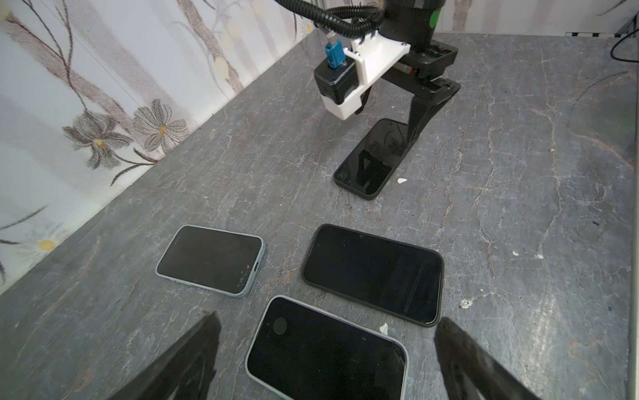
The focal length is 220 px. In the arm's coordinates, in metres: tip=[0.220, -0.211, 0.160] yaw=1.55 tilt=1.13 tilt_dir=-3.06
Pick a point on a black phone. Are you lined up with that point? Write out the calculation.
Black phone: at (373, 273)
Going straight down, the gripper lands at: (359, 355)
Gap right in the image: about 0.023 m
Gap up in the image: about 0.070 m
Image right, in the arm's axes = (cos(yaw), sin(yaw)) = (cos(1.55), sin(1.55)) = (0.021, 1.000)
Image up, in the arm's axes = (-sin(yaw), cos(yaw)) = (-1.000, 0.021)
Move = gap right * image right + gap up * image up = 0.023 * (0.021, 1.000) + 0.070 * (-1.000, 0.021) = (-0.070, 0.024) m
Goal = tip + move = (0.220, -0.211) + (-0.070, 0.024) = (0.150, -0.187) m
Length of the move = sqrt((-0.070)^2 + 0.024^2) = 0.074 m
Lined up (within 0.02 m)? 0.074 >= 0.02, so no
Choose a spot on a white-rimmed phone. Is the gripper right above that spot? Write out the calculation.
White-rimmed phone: at (324, 353)
Going straight down, the gripper lands at: (359, 355)
Gap right in the image: about -0.034 m
Gap up in the image: about 0.002 m
Image right, in the arm's axes = (cos(yaw), sin(yaw)) = (cos(1.55), sin(1.55)) = (0.021, 1.000)
Image up, in the arm's axes = (-sin(yaw), cos(yaw)) = (-1.000, 0.021)
Move = gap right * image right + gap up * image up = -0.034 * (0.021, 1.000) + 0.002 * (-1.000, 0.021) = (-0.003, -0.034) m
Goal = tip + move = (0.220, -0.211) + (-0.003, -0.034) = (0.217, -0.245) m
Length of the move = sqrt((-0.003)^2 + (-0.034)^2) = 0.034 m
Lined up (within 0.02 m)? 0.034 >= 0.02, so no
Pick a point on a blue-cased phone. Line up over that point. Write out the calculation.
Blue-cased phone: at (210, 259)
Going straight down, the gripper lands at: (359, 355)
Gap right in the image: about -0.190 m
Gap up in the image: about 0.106 m
Image right, in the arm's axes = (cos(yaw), sin(yaw)) = (cos(1.55), sin(1.55)) = (0.021, 1.000)
Image up, in the arm's axes = (-sin(yaw), cos(yaw)) = (-1.000, 0.021)
Move = gap right * image right + gap up * image up = -0.190 * (0.021, 1.000) + 0.106 * (-1.000, 0.021) = (-0.110, -0.188) m
Goal = tip + move = (0.220, -0.211) + (-0.110, -0.188) = (0.110, -0.399) m
Length of the move = sqrt((-0.110)^2 + (-0.188)^2) = 0.218 m
Lined up to begin with (within 0.02 m)? 0.218 >= 0.02, so no
